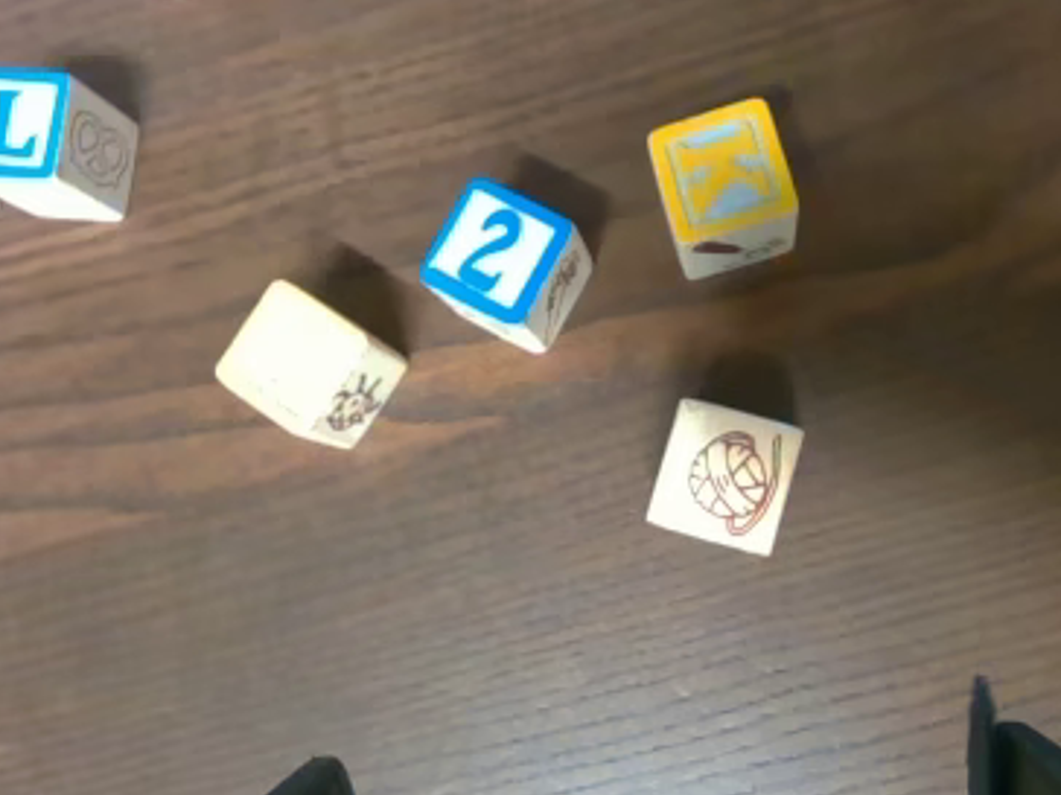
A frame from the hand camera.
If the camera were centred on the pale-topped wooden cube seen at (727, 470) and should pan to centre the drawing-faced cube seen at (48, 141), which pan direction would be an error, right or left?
right
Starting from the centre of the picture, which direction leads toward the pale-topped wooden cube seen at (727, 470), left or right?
right
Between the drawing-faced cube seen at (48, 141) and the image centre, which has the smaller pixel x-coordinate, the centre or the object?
the object
